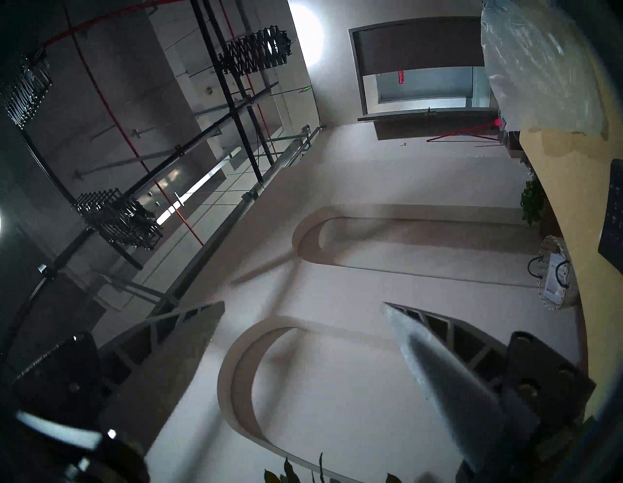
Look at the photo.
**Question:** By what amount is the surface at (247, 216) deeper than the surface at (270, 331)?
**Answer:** The surface at (247, 216) is farther by 0.93 m.

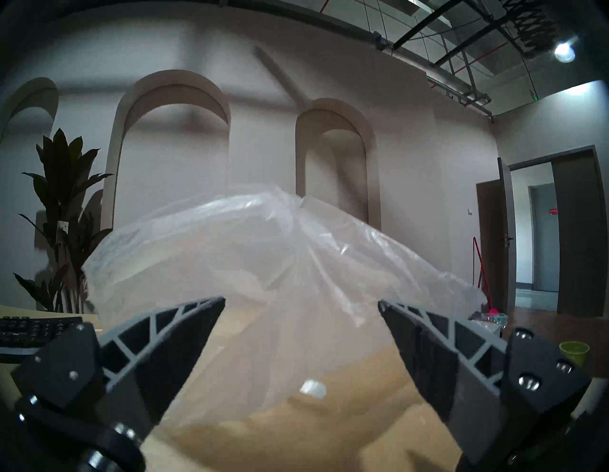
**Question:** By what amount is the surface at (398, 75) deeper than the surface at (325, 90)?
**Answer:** The surface at (398, 75) is farther by 0.34 m.

